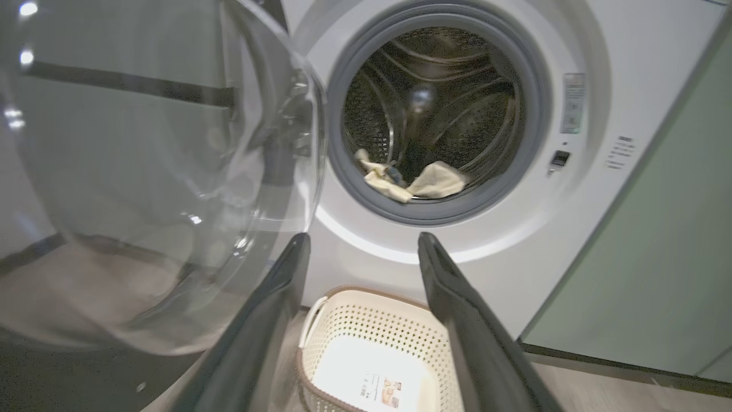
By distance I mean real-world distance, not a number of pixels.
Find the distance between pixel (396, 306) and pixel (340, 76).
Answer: 44.3 cm
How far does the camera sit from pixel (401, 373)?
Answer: 57.4 cm
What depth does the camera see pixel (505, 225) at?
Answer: 47.4 cm
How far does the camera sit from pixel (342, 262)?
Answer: 56.3 cm
